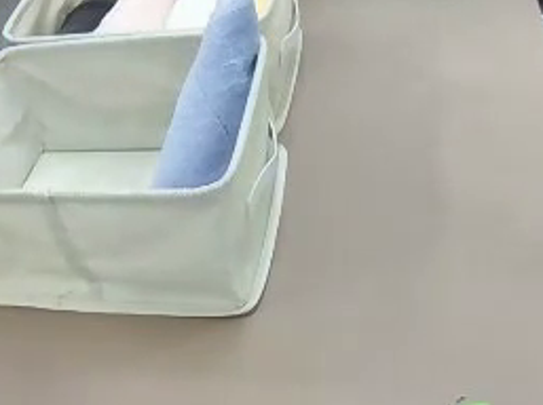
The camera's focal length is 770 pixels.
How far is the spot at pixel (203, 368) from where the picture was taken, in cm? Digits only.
59.3
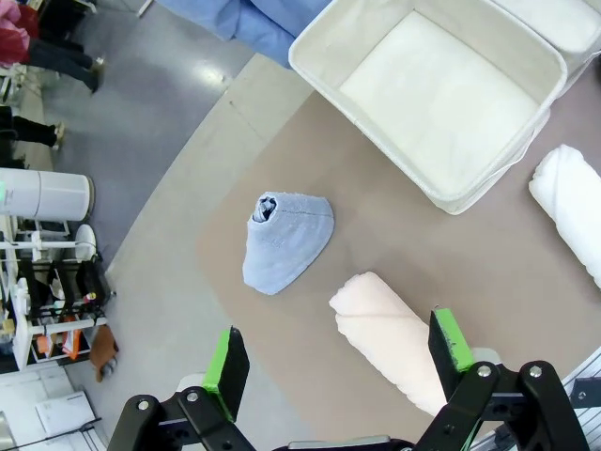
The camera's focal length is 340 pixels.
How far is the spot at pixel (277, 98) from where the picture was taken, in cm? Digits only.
162.9
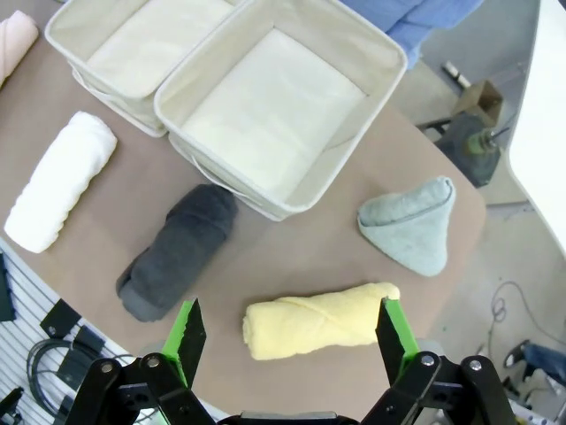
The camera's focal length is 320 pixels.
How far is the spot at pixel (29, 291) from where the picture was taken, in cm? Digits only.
51.7
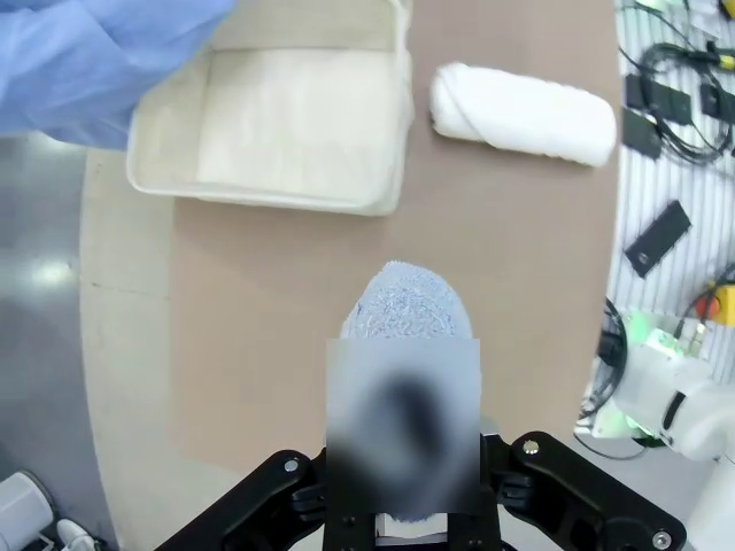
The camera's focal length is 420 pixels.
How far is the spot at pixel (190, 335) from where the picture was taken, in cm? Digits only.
55.9
